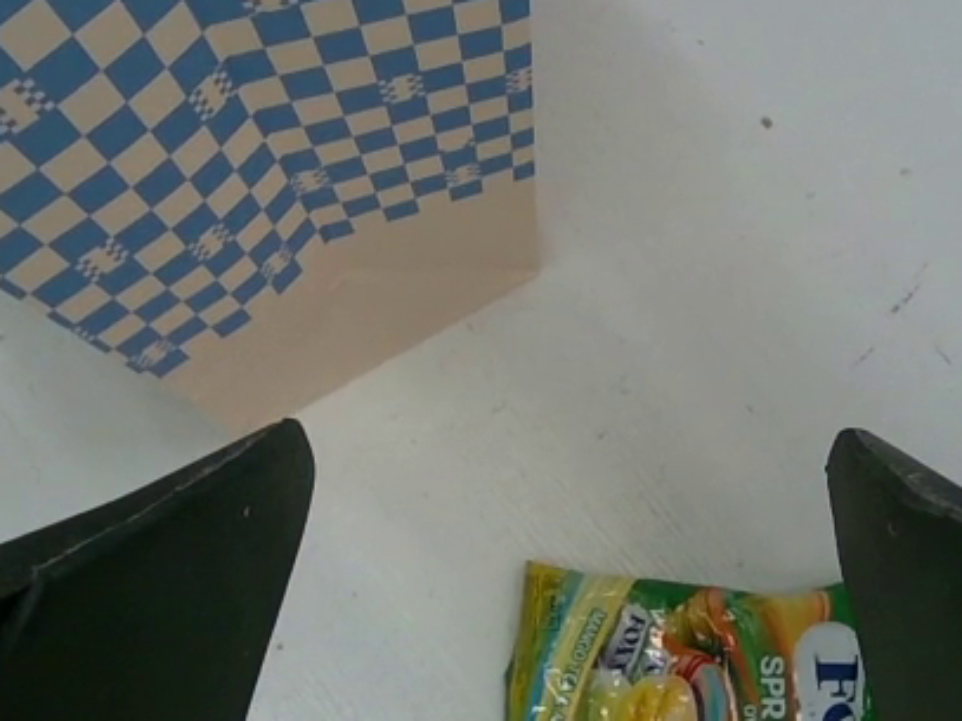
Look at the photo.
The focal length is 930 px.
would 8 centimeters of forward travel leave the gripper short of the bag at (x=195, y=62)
yes

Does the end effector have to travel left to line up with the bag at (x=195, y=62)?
yes

